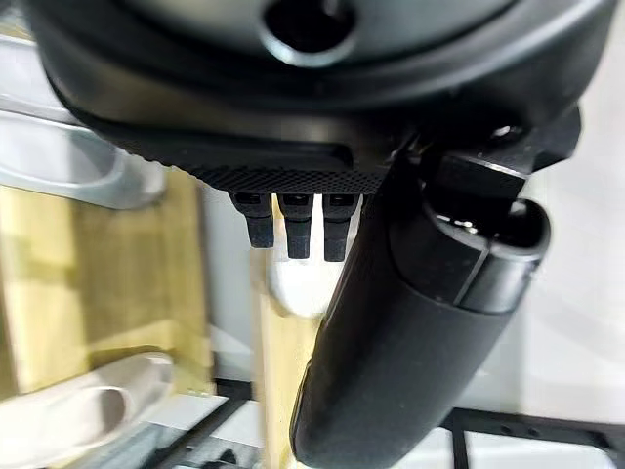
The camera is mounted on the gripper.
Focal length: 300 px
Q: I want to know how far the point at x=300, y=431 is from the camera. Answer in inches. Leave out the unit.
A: 4.0
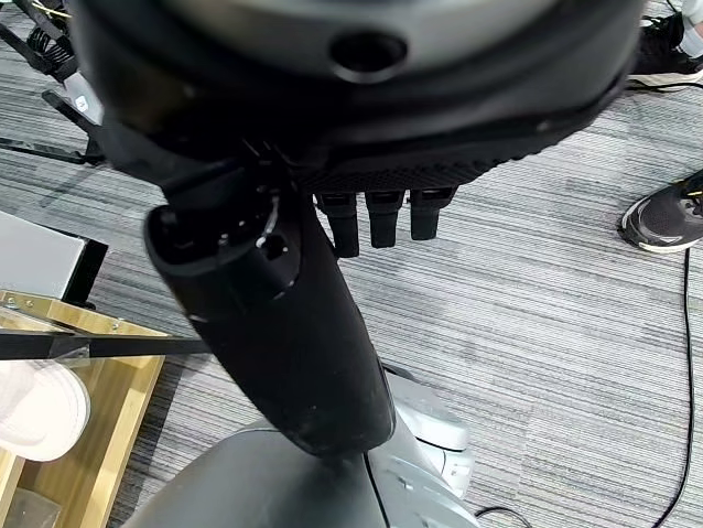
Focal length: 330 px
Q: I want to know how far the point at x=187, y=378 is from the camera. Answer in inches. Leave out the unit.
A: 25.2
